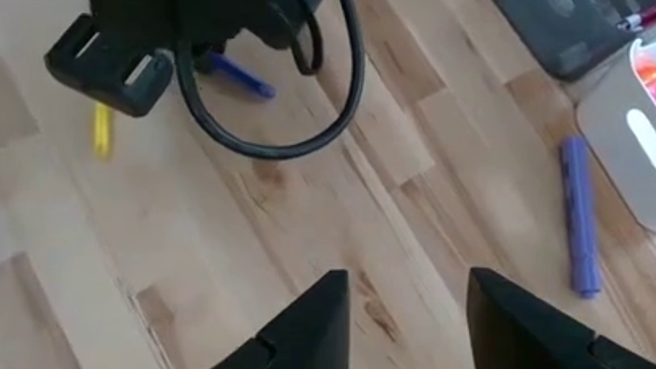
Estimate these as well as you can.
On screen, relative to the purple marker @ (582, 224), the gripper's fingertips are lower.
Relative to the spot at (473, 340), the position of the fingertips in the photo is higher.
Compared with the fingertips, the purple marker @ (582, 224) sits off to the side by 15 centimeters to the right.
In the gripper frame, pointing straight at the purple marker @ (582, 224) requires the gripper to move down.
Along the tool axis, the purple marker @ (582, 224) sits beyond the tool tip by 26 centimeters.
